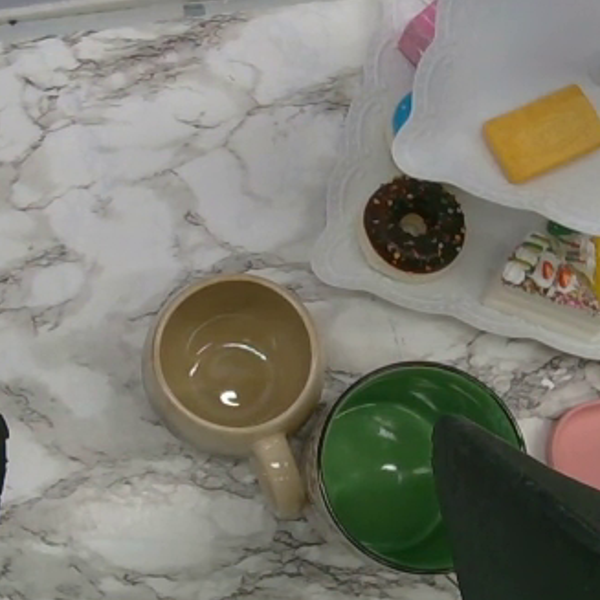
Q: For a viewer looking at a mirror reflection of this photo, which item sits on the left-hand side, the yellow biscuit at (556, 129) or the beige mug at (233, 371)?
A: The yellow biscuit.
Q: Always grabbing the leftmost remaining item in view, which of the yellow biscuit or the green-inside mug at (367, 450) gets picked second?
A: The yellow biscuit.
